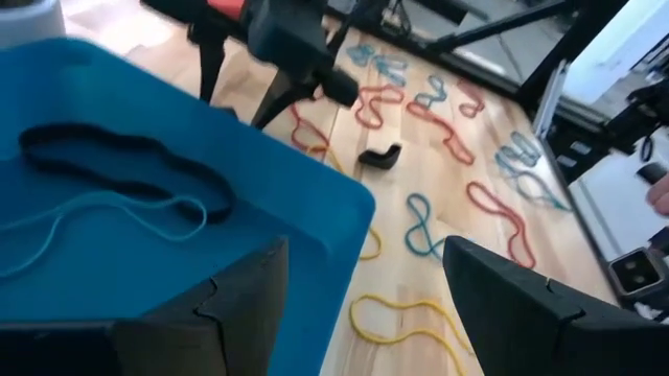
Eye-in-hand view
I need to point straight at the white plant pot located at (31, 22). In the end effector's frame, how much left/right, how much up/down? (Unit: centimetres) Left: 21.6 centimetres, up: 8.6 centimetres.
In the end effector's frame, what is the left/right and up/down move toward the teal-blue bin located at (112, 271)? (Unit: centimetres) Left: 15.4 centimetres, down: 6.5 centimetres.
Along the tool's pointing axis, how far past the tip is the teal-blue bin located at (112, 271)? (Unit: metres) Approx. 0.087 metres.
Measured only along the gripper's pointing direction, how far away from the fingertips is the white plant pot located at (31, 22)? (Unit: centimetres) Approx. 15.4 centimetres.
